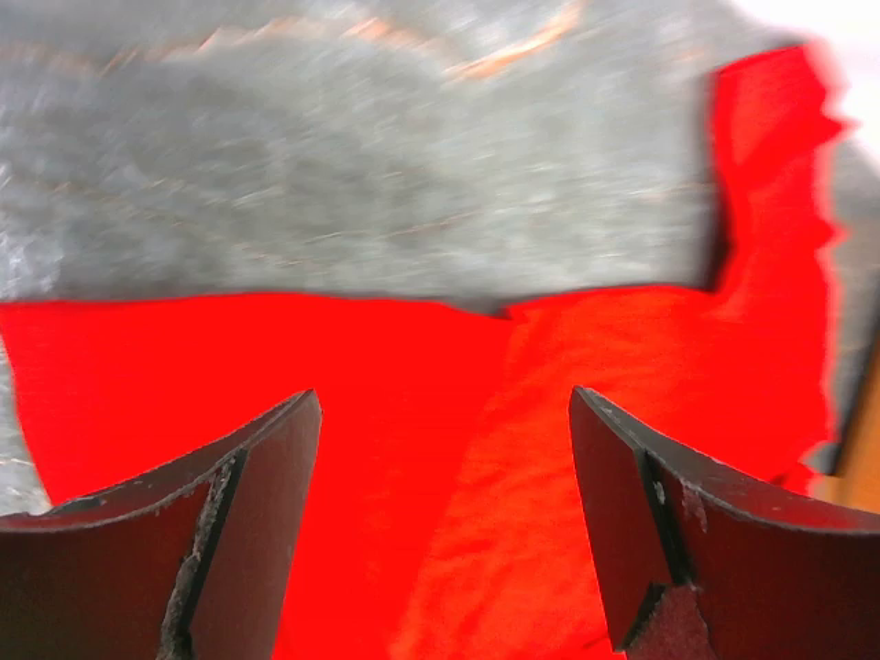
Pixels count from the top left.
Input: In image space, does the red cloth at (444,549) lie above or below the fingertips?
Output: below
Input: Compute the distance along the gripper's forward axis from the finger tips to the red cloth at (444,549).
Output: 9 mm
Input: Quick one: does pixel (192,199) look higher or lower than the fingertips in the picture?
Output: higher
